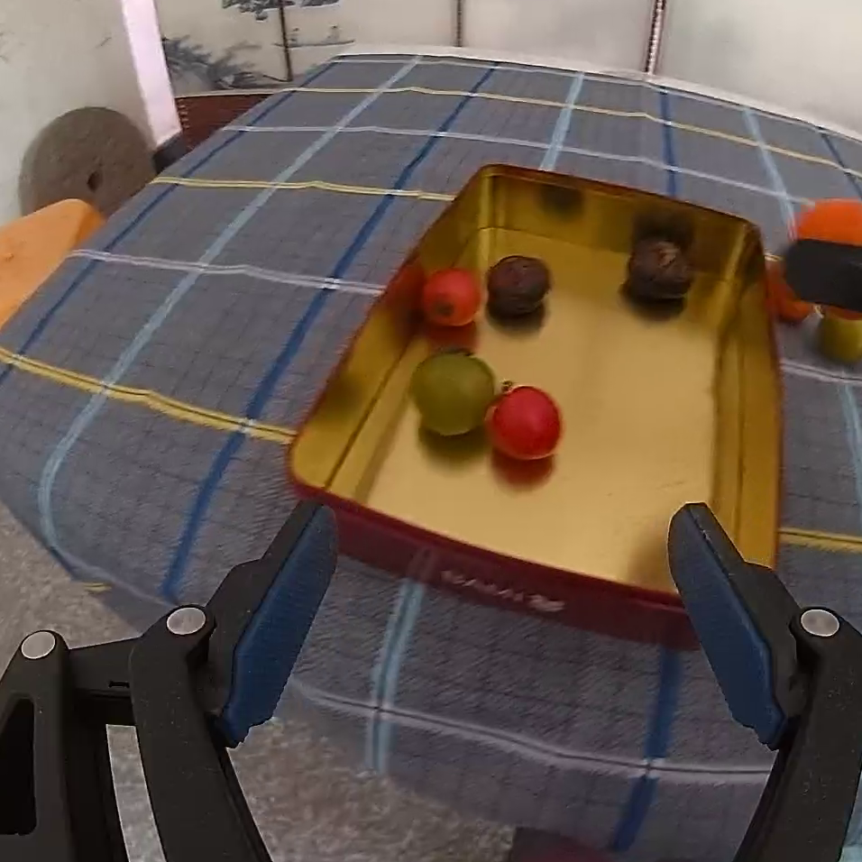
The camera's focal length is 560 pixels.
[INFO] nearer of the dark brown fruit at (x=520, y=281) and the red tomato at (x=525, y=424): the red tomato
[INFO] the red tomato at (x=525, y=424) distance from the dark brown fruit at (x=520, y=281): 4 inches
